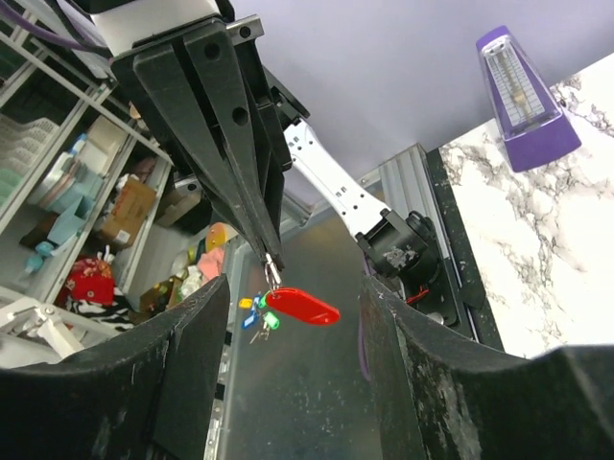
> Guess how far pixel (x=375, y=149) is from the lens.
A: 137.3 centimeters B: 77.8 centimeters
B
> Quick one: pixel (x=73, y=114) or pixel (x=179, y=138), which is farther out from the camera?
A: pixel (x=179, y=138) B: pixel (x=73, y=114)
B
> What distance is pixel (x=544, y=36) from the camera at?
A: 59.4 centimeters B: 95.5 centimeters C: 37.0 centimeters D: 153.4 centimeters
A
